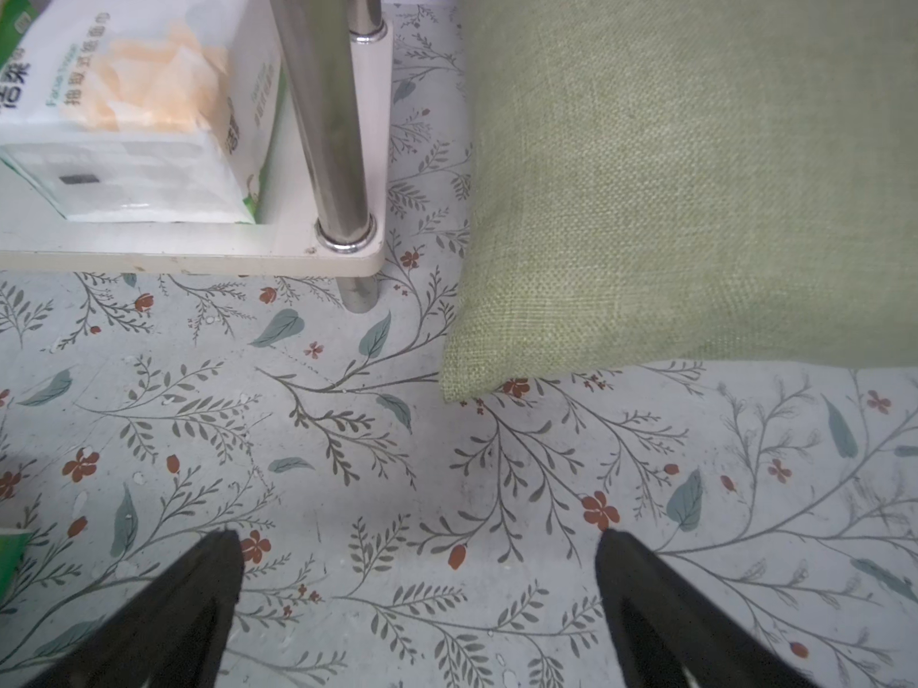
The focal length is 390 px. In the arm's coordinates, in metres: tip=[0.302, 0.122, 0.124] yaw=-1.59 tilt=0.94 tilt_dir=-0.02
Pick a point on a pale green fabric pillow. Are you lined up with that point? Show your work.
Pale green fabric pillow: at (707, 179)
Where the gripper would land, going straight down: (418, 555)
Error right in the picture: about 0.109 m
Error up in the picture: about 0.119 m
Picture right, in the arm's axes = (cos(yaw), sin(yaw)) = (cos(-1.59), sin(-1.59)) = (-0.019, -1.000)
Picture up, in the arm's axes = (-sin(yaw), cos(yaw)) = (1.000, -0.019)
Move = error right * picture right + error up * picture up = 0.109 * (-0.019, -1.000) + 0.119 * (1.000, -0.019) = (0.117, -0.111) m
Target = tip + move = (0.302, 0.122) + (0.117, -0.111) = (0.419, 0.011) m
Distance to move = sqrt(0.117^2 + (-0.111)^2) = 0.161 m
Lined up (within 0.02 m)? 0.161 >= 0.02, so no
